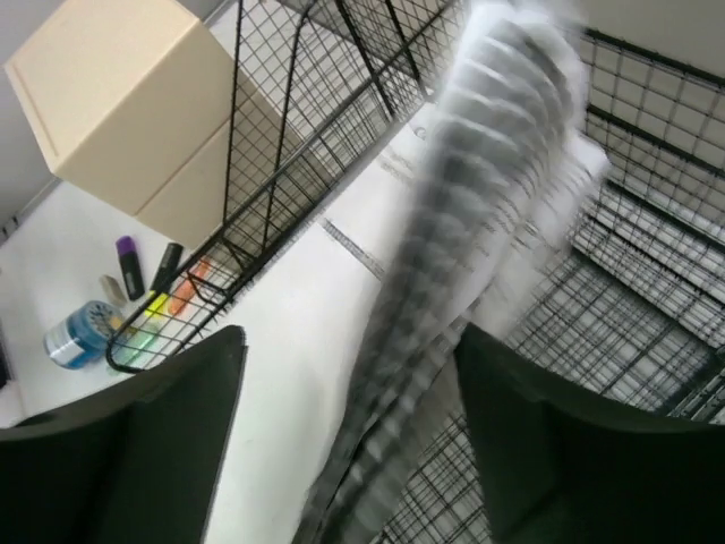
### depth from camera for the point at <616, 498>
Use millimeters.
56 mm

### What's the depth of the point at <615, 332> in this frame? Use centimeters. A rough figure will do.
38 cm

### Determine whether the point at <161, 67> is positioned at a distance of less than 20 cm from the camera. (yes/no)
No

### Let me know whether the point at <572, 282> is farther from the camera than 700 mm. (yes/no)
No

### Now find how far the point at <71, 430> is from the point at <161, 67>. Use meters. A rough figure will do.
0.36 m

